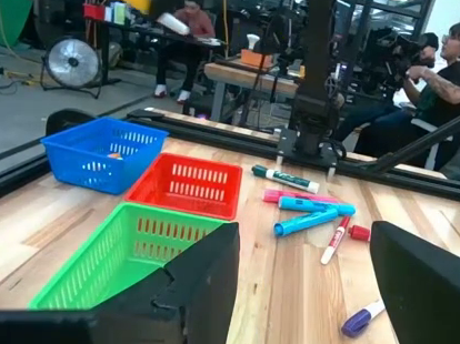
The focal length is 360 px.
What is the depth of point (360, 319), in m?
0.339
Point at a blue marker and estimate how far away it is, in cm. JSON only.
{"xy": [287, 228], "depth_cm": 46.4}
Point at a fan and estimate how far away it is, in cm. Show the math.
Pixel: (71, 59)
Edges: (42, 60), (100, 70)
Size in the image = √((100 − 42)² + (70 − 60)²) = 59 px
True size ≈ 55.1 cm
Distance from the camera = focal length × true size / size in the image = 360 × 55.1 / 59 = 336.2 cm
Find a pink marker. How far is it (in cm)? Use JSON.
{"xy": [271, 194], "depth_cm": 55.7}
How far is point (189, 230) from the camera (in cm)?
35.4
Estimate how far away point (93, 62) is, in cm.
350.6
